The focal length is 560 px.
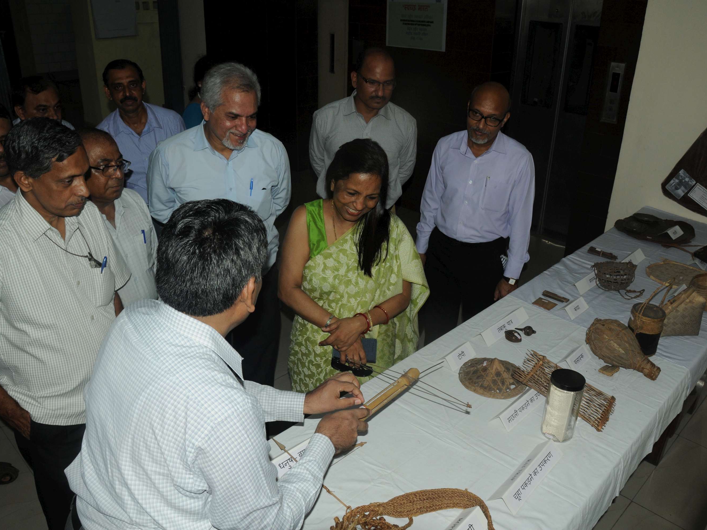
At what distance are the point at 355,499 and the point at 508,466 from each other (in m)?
0.48

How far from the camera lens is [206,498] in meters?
1.19

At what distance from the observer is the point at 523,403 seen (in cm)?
191

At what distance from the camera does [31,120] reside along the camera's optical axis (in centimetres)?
184

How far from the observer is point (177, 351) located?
115 cm

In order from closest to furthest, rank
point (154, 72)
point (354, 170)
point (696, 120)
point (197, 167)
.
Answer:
point (354, 170) → point (197, 167) → point (696, 120) → point (154, 72)

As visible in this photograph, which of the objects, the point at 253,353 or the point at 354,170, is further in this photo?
the point at 253,353

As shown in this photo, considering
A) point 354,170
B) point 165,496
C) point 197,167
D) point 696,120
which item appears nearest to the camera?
point 165,496

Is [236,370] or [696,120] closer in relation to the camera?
[236,370]

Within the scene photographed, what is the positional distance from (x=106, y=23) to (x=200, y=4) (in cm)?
102

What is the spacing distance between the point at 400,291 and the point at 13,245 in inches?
56.9

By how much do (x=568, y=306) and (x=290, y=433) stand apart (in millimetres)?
1437

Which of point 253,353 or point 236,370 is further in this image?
point 253,353

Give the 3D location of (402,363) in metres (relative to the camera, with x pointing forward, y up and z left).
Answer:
(2.21, -0.39, -0.19)

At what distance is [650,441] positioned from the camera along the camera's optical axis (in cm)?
200

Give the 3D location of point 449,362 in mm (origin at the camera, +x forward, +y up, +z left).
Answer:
(2131, -371, -364)

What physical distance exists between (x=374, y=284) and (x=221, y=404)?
52.2 inches

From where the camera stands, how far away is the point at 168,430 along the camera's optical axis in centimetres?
109

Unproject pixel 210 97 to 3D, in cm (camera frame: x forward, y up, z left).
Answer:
(257, 76, 65)

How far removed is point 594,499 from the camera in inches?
64.6

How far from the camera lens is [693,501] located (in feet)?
8.81

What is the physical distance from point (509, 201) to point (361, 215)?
3.52 feet

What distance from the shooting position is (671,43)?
3361 millimetres
